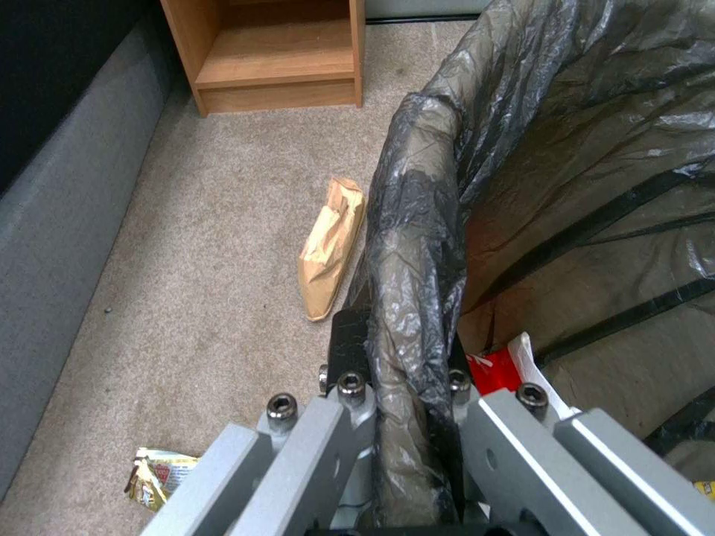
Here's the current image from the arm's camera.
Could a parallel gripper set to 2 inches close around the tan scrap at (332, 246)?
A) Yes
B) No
B
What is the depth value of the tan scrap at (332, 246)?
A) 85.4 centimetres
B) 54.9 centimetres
B
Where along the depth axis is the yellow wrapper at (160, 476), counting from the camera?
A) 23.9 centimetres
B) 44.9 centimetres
B
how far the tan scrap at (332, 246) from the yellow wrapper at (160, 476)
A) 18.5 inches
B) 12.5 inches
B
